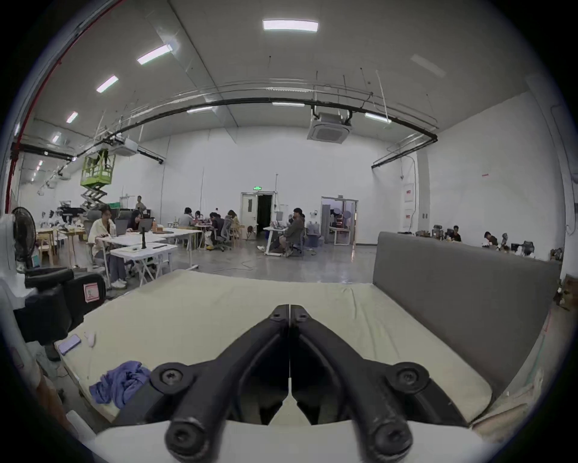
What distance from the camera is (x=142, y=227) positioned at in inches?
46.87

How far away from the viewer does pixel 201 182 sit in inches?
277.93

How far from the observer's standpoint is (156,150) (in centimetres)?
689.4

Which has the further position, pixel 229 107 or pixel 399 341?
pixel 229 107

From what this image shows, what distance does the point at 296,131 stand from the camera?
6.876 m

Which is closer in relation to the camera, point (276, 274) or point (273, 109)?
point (276, 274)

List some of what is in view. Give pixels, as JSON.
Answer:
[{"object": "shirt", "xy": [120, 383]}]

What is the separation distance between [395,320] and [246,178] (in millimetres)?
7303

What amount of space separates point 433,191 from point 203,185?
33.613 feet

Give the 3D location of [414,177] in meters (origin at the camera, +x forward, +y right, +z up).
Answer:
(6.073, 5.580, 2.407)

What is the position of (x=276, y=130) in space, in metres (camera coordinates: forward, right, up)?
(6.882, -0.579, 4.583)

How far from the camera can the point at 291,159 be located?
699.2 cm

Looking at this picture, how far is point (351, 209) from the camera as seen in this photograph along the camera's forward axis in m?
7.269

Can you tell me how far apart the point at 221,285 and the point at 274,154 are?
684.3cm

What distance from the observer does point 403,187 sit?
22.548ft

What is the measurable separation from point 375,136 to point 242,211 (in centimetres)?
702.5

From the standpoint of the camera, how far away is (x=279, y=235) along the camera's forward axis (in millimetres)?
4809

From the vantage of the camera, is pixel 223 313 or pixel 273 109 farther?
pixel 273 109
